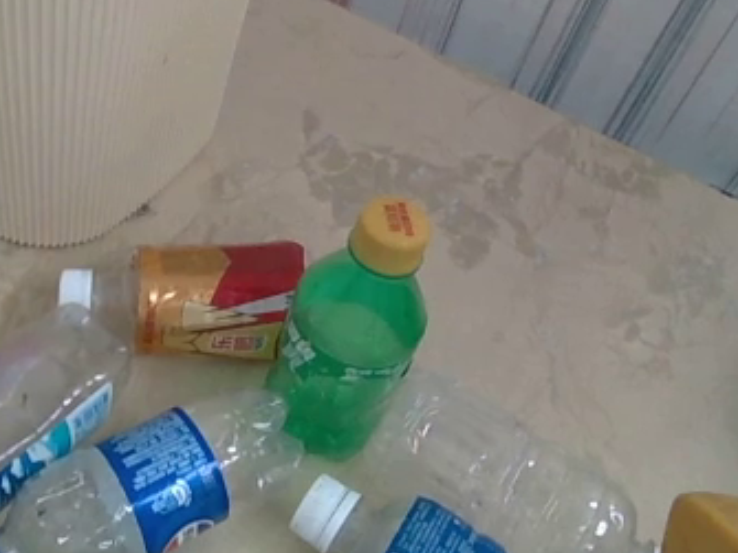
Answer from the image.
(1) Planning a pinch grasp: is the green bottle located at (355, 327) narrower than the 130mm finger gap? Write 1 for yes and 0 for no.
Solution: 1
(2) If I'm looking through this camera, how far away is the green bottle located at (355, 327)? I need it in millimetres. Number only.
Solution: 371
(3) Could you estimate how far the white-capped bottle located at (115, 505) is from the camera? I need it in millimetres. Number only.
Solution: 354
